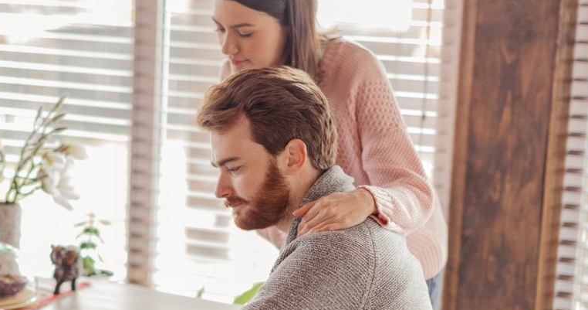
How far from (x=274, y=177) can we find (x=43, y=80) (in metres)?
1.57

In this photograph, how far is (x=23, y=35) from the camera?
293cm

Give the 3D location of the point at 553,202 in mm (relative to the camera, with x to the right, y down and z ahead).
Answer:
(729, 134, 2596)

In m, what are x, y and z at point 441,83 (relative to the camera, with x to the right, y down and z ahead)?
(0.43, -0.21, 2.65)

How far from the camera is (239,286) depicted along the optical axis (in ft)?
9.44

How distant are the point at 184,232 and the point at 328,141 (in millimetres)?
1373

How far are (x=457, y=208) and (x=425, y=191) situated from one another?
0.68m

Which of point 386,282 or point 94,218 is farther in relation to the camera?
point 94,218

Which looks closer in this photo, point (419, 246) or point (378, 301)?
point (378, 301)

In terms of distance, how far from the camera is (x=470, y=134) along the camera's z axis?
2562mm

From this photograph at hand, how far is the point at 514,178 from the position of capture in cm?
256

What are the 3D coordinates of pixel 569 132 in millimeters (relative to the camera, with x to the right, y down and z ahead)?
(763, -63, 2554)

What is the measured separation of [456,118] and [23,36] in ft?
4.71

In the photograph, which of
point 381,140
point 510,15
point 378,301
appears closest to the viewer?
point 378,301

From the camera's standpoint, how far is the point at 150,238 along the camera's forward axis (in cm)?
293

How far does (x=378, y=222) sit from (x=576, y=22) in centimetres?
121

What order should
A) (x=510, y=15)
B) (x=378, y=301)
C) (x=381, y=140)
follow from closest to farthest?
1. (x=378, y=301)
2. (x=381, y=140)
3. (x=510, y=15)

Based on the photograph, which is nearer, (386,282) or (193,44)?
(386,282)

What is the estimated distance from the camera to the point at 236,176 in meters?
1.66

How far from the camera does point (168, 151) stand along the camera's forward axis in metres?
2.89

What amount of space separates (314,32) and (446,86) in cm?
67

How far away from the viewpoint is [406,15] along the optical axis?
2.64m

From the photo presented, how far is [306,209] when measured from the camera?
156cm
